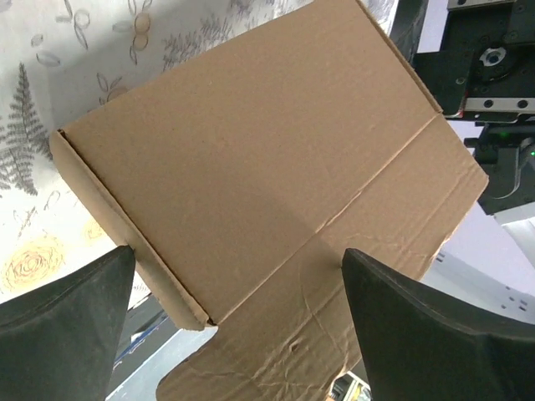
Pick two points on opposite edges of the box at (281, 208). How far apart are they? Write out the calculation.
True span ≈ 14.5 cm
Edge pixels: (204, 54), (358, 360)
Apparent span = √((358 - 204)² + (360 - 54)²) = 343 px
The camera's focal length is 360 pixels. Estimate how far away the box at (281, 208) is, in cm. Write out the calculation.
Distance from the camera = focal length × true span / apparent span = 360 × 14.5 / 343 = 15.2 cm
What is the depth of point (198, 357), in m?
0.128
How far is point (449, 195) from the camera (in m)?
0.189
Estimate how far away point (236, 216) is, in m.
0.142
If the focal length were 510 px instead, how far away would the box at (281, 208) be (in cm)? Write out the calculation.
Distance from the camera = focal length × true span / apparent span = 510 × 14.5 / 343 = 21.6 cm
